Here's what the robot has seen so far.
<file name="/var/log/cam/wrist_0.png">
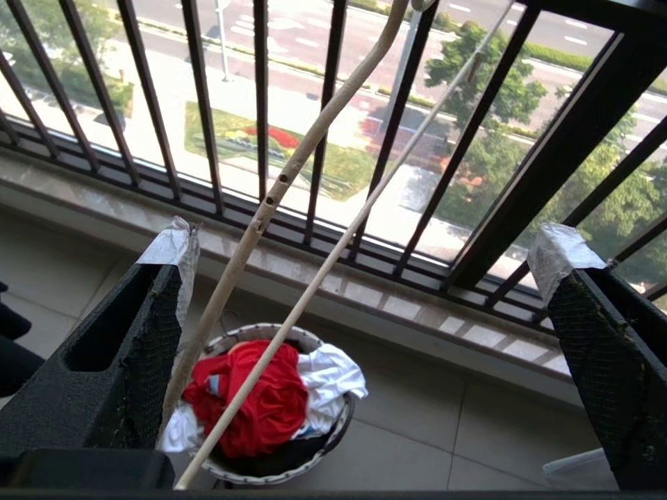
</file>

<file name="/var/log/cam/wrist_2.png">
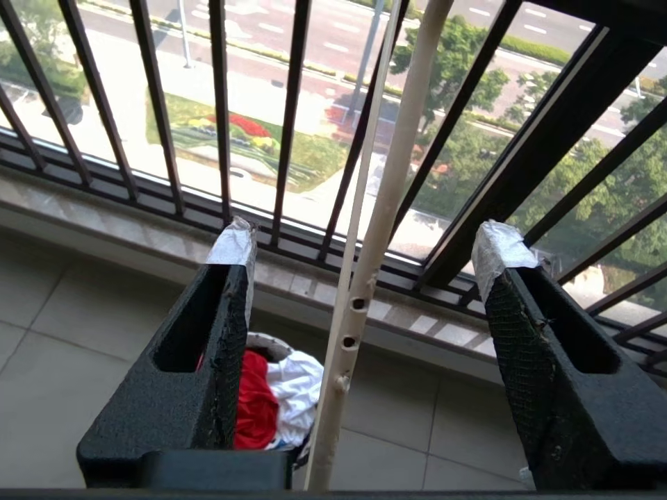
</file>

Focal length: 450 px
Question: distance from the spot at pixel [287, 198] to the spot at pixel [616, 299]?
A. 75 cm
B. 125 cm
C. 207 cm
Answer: A

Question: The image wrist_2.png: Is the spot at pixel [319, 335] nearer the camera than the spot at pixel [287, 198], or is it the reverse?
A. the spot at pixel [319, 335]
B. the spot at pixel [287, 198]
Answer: B

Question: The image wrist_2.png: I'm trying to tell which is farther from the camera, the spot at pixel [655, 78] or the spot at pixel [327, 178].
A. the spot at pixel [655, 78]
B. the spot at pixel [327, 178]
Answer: B

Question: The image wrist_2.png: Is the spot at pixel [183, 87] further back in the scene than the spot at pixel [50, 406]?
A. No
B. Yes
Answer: A

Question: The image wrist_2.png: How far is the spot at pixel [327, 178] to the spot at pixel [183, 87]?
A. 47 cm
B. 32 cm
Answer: B

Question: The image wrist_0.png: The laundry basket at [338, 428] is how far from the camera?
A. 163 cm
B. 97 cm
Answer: B

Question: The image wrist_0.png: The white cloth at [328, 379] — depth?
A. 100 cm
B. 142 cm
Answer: A

